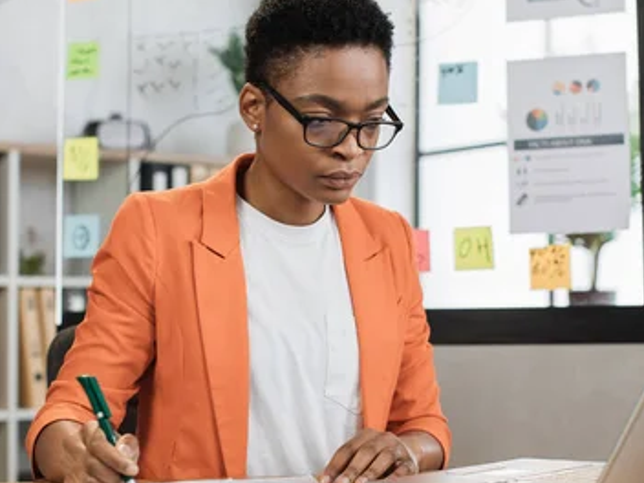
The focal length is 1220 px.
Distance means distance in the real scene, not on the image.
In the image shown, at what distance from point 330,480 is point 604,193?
1320 millimetres

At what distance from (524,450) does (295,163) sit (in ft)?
3.44

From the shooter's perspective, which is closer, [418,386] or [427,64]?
[418,386]

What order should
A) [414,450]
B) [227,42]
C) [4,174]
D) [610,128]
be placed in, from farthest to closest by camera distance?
[4,174] > [227,42] > [610,128] > [414,450]

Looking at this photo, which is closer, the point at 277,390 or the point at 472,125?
the point at 277,390

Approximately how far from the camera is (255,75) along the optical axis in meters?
1.87

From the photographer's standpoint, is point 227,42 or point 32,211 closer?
point 227,42

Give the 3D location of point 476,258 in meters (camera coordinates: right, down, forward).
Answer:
(0.34, 0.04, 2.70)

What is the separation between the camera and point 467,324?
2687 mm

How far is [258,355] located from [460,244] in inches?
39.8

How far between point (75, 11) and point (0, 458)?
1.43m

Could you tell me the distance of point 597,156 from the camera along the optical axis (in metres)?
2.54

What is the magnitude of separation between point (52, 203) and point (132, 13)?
3.62 feet

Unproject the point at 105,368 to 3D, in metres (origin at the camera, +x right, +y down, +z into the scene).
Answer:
(-0.30, 0.17, 1.68)

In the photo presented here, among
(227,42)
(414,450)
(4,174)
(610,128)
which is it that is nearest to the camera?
(414,450)

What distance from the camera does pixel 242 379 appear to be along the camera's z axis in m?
1.76

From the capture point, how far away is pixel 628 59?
8.30 feet

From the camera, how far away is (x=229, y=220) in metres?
1.82

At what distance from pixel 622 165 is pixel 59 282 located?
1657 millimetres

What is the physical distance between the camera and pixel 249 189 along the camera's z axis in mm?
1934

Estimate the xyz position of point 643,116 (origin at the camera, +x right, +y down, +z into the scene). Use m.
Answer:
(0.66, -0.26, 2.50)

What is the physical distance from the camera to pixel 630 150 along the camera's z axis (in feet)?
8.28

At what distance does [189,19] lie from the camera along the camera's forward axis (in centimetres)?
329
